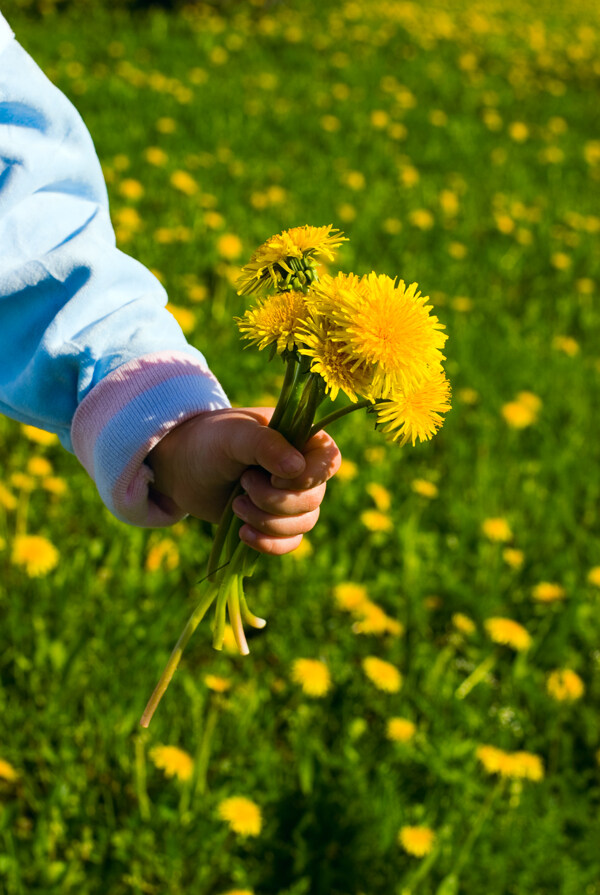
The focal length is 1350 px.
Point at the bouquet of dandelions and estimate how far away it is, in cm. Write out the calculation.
Location: (320, 366)
Opposite edges: (144, 726), (372, 274)
Size in pixels = sqrt((372 - 144)**2 + (726 - 274)**2) = 506 px
True size ~ 17.7 cm
Distance = focal length * true size / size in pixels = 1350 * 17.7 / 506 = 47.2 cm
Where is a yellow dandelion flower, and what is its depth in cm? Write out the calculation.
Location: (384, 329)
Opposite edges: (324, 277), (431, 373)
Size in pixels = sqrt((431 - 324)**2 + (373 - 277)**2) = 144 px
True size ~ 4.9 cm
Distance = focal length * true size / size in pixels = 1350 * 4.9 / 144 = 45.9 cm
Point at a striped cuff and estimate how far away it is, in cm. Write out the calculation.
Location: (139, 427)
Opposite edges: (105, 503), (175, 353)
Size in pixels = sqrt((175 - 105)**2 + (503 - 353)**2) = 166 px
True size ~ 7.0 cm
Distance = focal length * true size / size in pixels = 1350 * 7.0 / 166 = 56.9 cm
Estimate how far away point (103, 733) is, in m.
0.75
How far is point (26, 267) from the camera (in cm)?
57.1
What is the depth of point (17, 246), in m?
0.57
